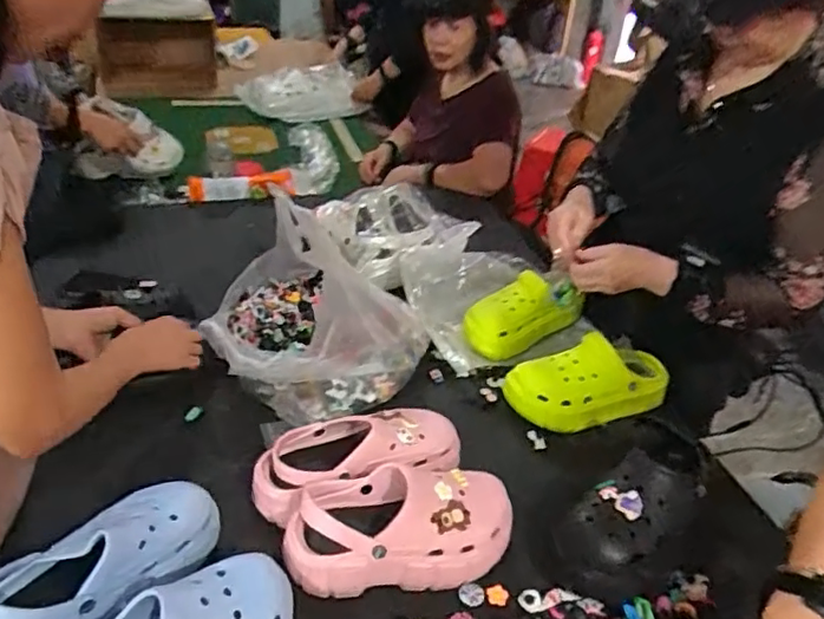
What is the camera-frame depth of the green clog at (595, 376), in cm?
99.9
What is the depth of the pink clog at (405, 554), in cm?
74.9
